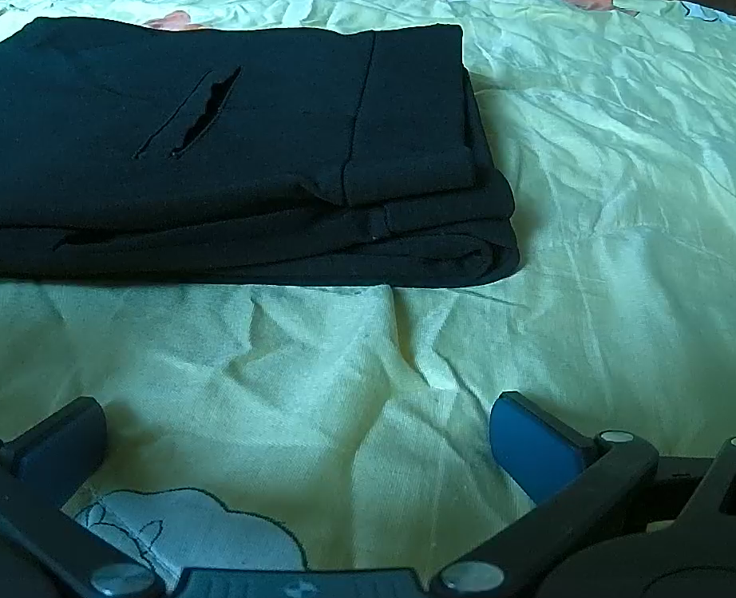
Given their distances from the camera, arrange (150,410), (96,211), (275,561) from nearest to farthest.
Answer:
(275,561) → (150,410) → (96,211)

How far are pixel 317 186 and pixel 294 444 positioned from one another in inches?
3.07

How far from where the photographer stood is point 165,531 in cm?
11.8

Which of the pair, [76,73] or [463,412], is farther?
[76,73]

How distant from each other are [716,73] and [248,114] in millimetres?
368

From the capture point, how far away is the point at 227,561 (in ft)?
0.373

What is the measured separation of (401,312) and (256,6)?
34.3cm

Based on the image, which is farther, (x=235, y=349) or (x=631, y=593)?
(x=235, y=349)

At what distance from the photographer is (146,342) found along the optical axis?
0.161 meters

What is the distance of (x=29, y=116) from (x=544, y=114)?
243 mm

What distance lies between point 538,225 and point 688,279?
60 mm

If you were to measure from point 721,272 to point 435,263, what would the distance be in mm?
114

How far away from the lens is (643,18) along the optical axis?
45.3 centimetres

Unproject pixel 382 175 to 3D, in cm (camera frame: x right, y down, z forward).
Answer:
(0.5, -3.7, 17.7)

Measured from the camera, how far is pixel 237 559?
0.114 meters

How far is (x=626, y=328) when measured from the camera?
17.3 centimetres

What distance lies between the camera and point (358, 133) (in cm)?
20.0

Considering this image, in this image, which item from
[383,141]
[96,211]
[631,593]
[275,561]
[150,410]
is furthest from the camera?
[383,141]

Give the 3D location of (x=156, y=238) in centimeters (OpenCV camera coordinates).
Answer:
(-6.3, -1.8, 17.1)

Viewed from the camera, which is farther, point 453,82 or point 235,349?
point 453,82

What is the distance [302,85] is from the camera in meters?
0.229

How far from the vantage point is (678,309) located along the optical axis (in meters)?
0.179

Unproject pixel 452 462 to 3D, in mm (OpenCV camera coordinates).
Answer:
(20, 39, 137)
